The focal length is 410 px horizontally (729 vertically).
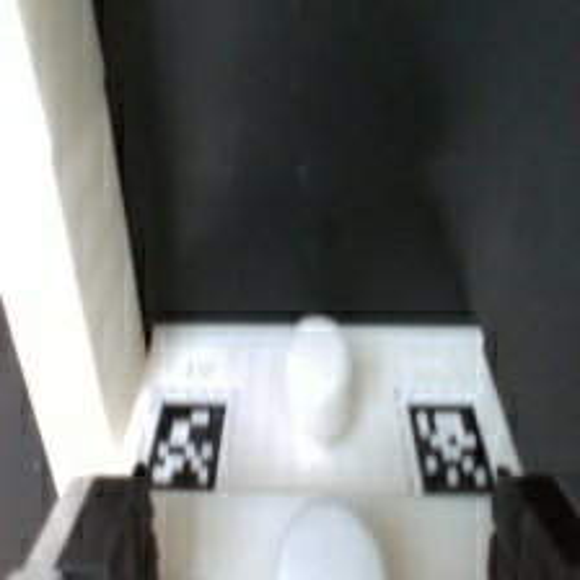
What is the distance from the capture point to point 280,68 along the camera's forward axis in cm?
11.2

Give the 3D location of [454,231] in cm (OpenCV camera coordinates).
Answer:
(5.0, -0.9, 12.7)

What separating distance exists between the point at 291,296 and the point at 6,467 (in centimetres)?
12.3

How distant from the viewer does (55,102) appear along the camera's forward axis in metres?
0.092

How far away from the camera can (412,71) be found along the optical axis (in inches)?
4.38

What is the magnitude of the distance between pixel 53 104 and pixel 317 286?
78mm

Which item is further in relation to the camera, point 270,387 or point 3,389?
point 3,389

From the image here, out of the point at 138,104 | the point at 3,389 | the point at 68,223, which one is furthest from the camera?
the point at 3,389

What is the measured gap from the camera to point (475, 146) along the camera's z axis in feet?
0.387

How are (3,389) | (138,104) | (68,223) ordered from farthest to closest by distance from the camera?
(3,389) > (138,104) > (68,223)

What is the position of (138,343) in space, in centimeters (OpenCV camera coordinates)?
(-4.8, 1.0, 12.5)

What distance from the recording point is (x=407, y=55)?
0.110 metres

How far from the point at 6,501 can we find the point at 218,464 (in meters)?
0.124

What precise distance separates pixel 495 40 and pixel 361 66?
0.116 feet

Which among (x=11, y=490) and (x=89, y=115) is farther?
(x=11, y=490)

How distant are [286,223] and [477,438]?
0.220ft

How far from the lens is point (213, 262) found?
0.132 meters

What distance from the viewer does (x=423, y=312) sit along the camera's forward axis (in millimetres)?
136

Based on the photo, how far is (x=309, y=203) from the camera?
0.124m

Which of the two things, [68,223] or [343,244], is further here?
[343,244]

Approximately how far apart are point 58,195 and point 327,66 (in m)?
0.068

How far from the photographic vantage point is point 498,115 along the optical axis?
0.115 meters

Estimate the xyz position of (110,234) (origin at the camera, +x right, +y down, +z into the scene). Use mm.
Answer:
(-52, -8, 116)
